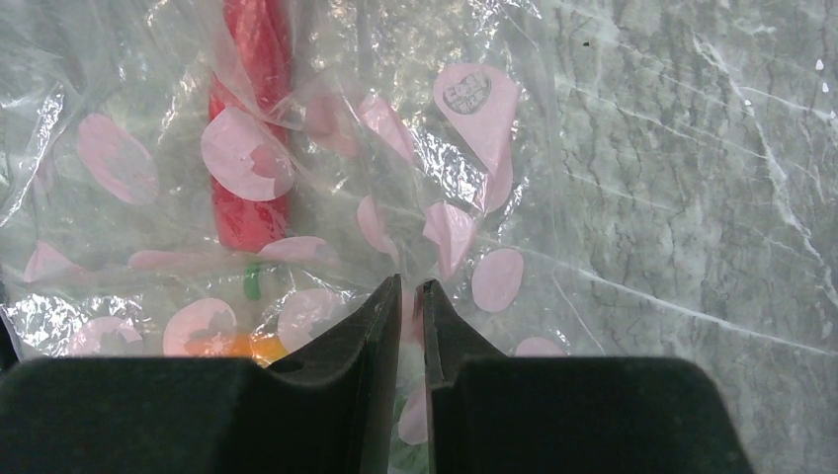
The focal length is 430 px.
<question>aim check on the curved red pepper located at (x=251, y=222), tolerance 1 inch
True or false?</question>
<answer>False</answer>
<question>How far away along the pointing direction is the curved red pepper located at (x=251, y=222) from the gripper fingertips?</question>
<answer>Approx. 3.5 centimetres</answer>
